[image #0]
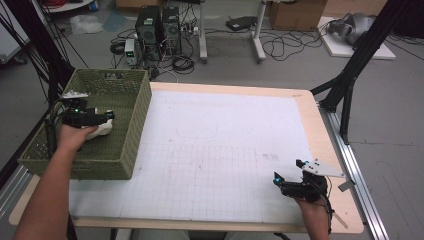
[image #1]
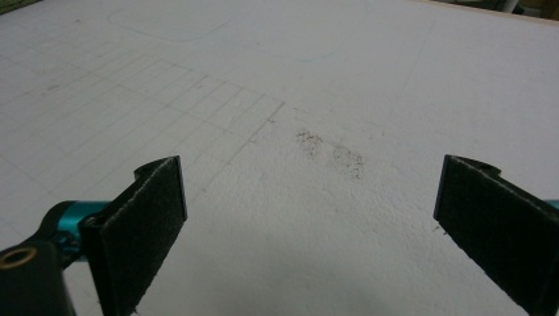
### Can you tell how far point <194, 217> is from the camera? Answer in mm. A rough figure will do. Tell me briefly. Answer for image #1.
Around 156 mm.

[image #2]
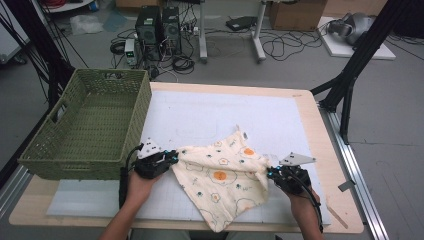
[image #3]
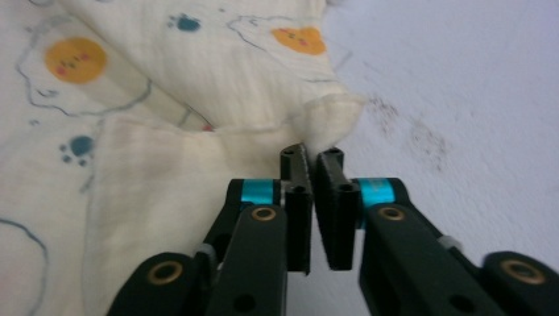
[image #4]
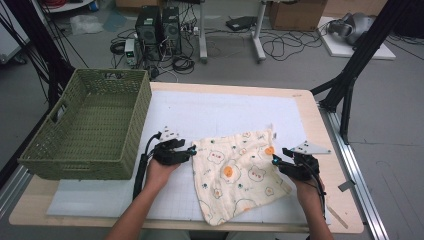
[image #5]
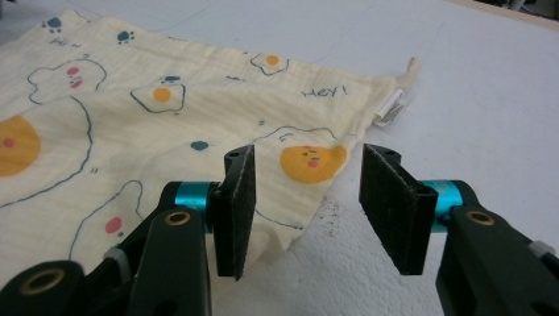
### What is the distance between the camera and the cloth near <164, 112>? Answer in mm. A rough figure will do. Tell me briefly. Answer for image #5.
Approximately 182 mm.

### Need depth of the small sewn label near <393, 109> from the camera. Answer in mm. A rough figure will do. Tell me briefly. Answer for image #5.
It's roughly 195 mm from the lens.

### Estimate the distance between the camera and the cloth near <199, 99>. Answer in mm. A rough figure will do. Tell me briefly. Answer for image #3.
It's roughly 133 mm from the lens.

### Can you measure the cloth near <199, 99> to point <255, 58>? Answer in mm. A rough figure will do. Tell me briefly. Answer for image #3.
approx 35 mm

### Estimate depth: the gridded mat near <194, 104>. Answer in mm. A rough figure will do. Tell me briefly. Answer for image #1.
223 mm or so.

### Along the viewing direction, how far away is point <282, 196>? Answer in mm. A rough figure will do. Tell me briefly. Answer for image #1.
164 mm, roughly.

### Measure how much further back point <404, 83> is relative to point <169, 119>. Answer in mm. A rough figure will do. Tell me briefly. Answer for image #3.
It's 28 mm deeper.

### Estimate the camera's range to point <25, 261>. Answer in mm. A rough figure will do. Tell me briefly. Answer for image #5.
About 128 mm.

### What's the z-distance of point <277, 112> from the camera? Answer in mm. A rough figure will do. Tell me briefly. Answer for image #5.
Somewhere near 187 mm.

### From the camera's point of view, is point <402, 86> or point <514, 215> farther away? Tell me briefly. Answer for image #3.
Point <402, 86>, I'd say.

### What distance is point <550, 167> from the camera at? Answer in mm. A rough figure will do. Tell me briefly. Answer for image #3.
About 144 mm.

